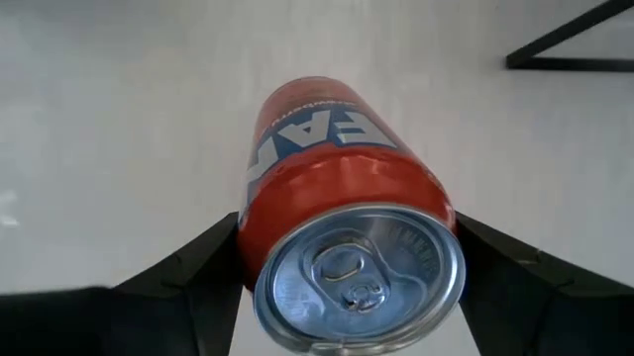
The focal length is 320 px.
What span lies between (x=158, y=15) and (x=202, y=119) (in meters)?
0.084

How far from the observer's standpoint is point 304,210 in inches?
2.77

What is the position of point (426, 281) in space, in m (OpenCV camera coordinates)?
(0.027, 0.026, 0.079)

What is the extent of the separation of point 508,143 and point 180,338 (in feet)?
0.914

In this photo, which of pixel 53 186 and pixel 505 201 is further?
pixel 505 201

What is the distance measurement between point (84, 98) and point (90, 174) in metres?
0.056

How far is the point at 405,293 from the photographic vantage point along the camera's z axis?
8.0 cm

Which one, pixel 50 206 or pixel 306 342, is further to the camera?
pixel 50 206

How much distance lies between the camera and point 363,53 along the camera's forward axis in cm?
25.2

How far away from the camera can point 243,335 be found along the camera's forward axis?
0.802 ft

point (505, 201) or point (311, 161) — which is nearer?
point (311, 161)

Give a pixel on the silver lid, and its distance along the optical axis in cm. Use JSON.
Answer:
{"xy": [362, 277], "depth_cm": 7.6}

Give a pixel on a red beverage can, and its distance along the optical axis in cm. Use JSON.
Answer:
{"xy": [337, 178], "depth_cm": 7.1}

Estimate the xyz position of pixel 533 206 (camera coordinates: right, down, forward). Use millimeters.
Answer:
(179, 24, 264)

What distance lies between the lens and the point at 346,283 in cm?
7.6

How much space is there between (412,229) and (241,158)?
0.622 ft

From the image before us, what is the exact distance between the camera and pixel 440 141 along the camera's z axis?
25.7 centimetres

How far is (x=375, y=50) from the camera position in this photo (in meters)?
0.253

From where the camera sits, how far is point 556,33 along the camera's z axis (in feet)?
0.715
